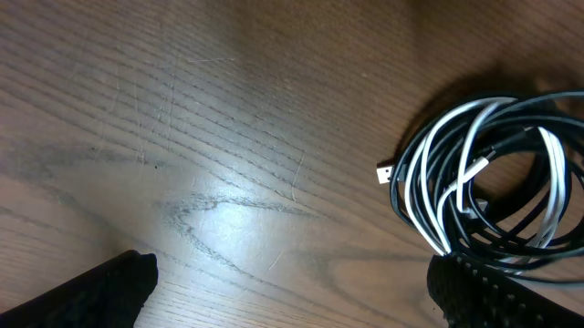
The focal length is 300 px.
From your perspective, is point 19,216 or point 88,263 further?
point 88,263

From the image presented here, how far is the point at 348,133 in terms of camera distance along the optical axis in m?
0.185

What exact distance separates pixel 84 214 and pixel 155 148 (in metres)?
0.072

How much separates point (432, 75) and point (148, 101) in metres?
0.165

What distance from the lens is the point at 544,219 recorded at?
18.8 centimetres

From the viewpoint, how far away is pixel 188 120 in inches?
6.87

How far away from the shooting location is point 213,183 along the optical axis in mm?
194

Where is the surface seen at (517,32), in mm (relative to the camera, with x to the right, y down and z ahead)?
(127, -75, 166)

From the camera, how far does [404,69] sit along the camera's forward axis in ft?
0.560

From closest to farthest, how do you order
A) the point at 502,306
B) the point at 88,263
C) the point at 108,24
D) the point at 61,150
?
1. the point at 502,306
2. the point at 108,24
3. the point at 61,150
4. the point at 88,263

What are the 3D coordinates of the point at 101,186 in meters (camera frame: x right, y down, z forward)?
(-0.124, 0.014, 0.189)

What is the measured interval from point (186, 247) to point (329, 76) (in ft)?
0.507

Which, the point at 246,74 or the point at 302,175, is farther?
the point at 302,175

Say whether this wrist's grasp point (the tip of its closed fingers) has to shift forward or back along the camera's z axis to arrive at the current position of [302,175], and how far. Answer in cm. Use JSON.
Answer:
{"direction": "forward", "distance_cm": 10.0}

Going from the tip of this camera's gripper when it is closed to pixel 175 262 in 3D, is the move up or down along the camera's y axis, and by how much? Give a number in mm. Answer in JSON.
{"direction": "down", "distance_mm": 40}

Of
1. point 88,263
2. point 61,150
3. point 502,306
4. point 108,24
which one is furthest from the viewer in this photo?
point 88,263

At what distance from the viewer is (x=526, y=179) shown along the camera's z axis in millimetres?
210

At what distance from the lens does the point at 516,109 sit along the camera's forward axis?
6.47 inches

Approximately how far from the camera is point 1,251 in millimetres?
205

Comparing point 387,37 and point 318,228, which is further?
point 318,228

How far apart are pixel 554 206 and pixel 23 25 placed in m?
0.316

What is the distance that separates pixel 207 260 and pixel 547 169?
25.1cm

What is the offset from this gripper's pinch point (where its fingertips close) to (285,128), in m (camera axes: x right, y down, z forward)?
(-0.005, -0.056, 0.086)

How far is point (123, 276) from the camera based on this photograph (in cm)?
8.4

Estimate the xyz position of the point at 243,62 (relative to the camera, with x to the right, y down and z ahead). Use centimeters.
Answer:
(-2.8, -5.6, 16.3)

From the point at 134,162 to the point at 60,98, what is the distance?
5.1 centimetres

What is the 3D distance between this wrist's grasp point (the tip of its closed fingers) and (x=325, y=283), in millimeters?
160
